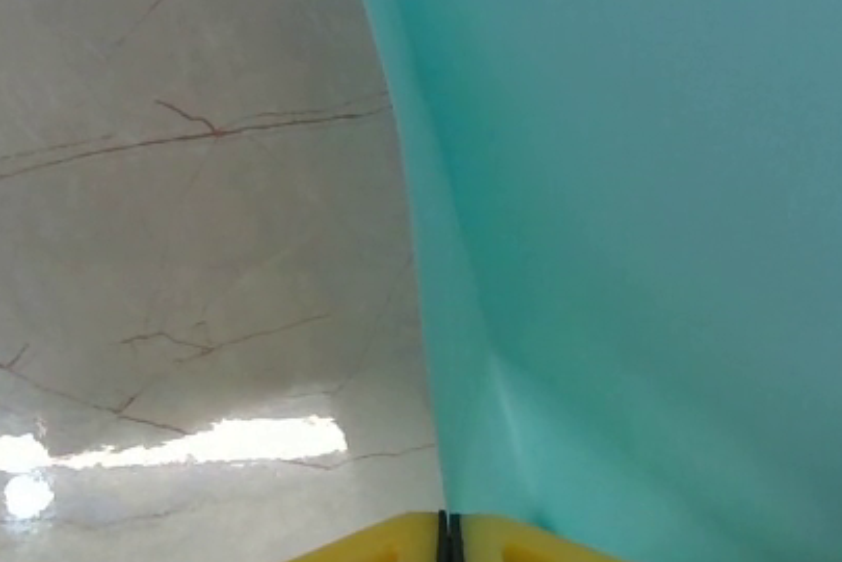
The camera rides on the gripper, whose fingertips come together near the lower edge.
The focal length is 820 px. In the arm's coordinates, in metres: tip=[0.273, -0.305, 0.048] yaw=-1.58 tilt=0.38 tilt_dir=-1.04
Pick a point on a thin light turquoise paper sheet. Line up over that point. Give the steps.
Thin light turquoise paper sheet: pixel (768, 182)
Going straight down, the gripper lands at: (382, 435)
Gap right in the picture ≈ 0.063 m
Gap up in the picture ≈ 0.035 m
Picture right, in the arm's axes = (cos(yaw), sin(yaw)) = (cos(-1.58), sin(-1.58)) = (-0.009, -1.000)
Picture up, in the arm's axes = (-sin(yaw), cos(yaw)) = (1.000, -0.009)
Move = gap right * picture right + gap up * picture up = 0.063 * (-0.009, -1.000) + 0.035 * (1.000, -0.009) = (0.034, -0.063) m
Goal = tip + move = (0.273, -0.305) + (0.034, -0.063) = (0.307, -0.368) m
Length of the move = sqrt(0.034^2 + (-0.063)^2) = 0.072 m
Lined up before the move (within 0.02 m)? 0.072 >= 0.02, so no
